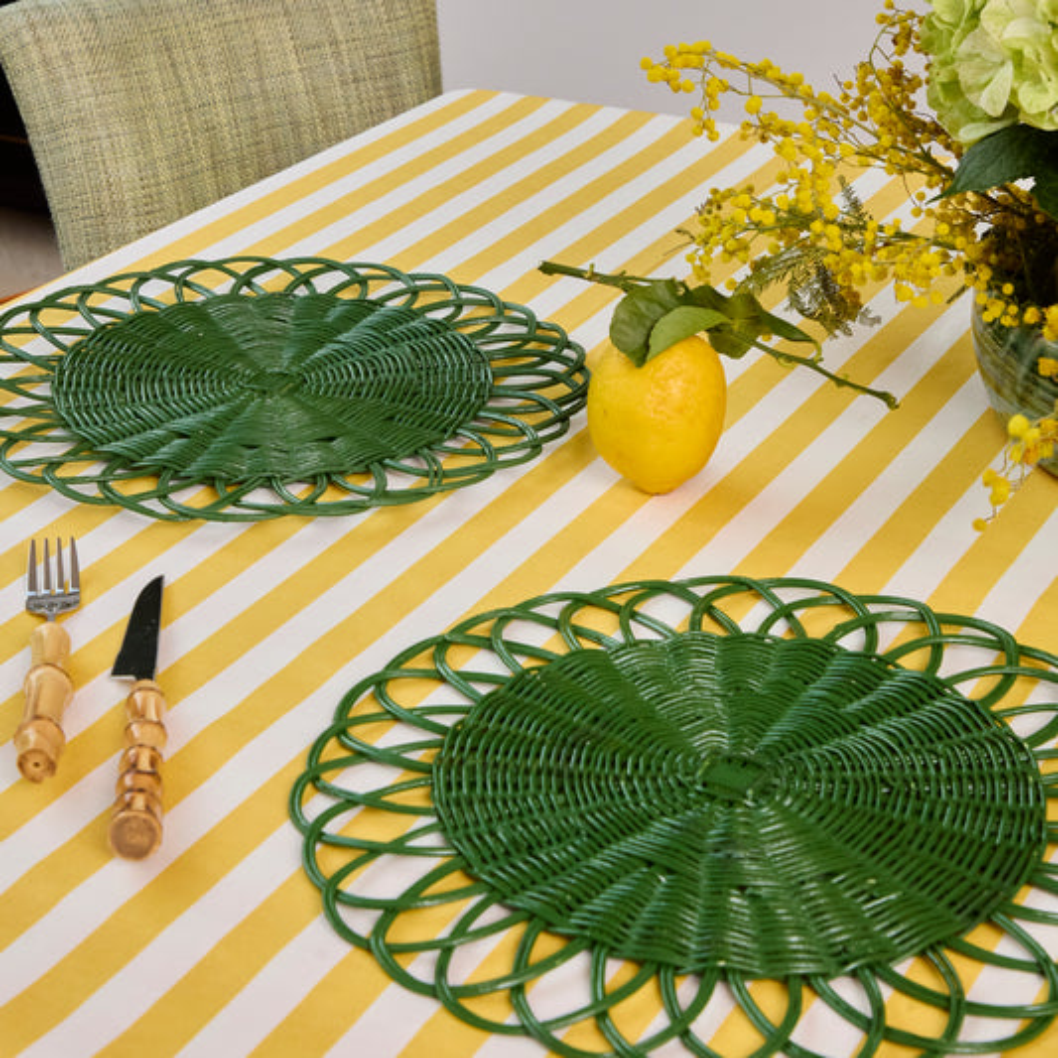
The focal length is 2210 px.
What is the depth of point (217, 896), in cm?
99.9
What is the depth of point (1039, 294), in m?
1.256
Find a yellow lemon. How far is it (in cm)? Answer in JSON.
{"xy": [658, 413], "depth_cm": 121.5}
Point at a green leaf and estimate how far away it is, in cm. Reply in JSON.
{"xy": [681, 326], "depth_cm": 120.4}
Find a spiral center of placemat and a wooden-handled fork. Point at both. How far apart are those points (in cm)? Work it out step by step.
Spiral center of placemat: at (743, 804), depth ≈ 102.5 cm
Wooden-handled fork: at (46, 661), depth ≈ 110.8 cm
Offset across the image ≈ 34.8 cm
Depth offset = 110.8 - 102.5 = 8.3 cm
Total distance = √(offset across the image² + depth offset²) = √(34.8² + 8.3²) = 35.8 cm
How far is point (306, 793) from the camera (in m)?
1.049
